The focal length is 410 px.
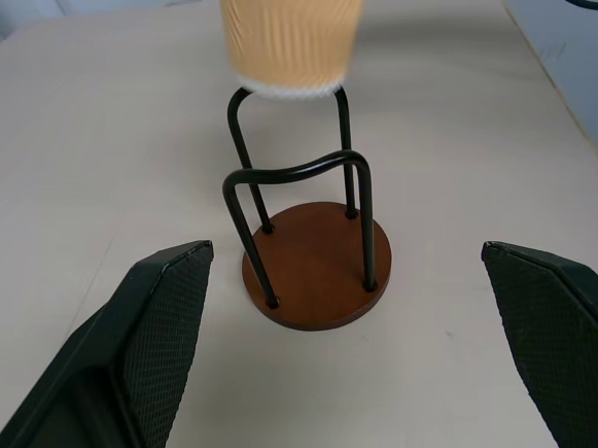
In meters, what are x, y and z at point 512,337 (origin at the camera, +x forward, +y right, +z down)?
(0.090, 0.047, 0.025)

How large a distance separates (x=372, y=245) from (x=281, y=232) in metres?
0.098

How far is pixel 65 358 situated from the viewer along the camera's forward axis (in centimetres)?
6.0

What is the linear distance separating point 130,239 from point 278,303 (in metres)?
0.146

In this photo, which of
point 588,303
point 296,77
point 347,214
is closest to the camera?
point 588,303

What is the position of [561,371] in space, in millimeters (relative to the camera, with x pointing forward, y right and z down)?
(72, 47, 26)

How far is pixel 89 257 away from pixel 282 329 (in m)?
0.170

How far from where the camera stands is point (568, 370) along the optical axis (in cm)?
7.0

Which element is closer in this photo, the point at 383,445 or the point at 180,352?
the point at 180,352

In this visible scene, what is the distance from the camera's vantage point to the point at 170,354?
75 mm

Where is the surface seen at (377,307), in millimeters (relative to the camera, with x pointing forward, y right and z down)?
(256, 49, 52)

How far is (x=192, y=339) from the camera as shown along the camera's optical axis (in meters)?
0.089

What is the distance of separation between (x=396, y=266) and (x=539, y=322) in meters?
0.195

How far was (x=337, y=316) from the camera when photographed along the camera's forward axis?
243 millimetres

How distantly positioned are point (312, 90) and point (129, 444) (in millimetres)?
161

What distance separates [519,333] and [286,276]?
0.189 metres

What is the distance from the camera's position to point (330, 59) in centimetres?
18.2

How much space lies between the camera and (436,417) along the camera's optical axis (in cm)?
20.8

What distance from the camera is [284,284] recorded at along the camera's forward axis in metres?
0.263

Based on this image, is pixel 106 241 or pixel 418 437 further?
pixel 106 241

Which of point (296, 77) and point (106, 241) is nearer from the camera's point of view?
point (296, 77)

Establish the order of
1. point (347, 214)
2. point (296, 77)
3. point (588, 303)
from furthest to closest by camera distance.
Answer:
point (347, 214) → point (296, 77) → point (588, 303)

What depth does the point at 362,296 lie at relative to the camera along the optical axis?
249mm
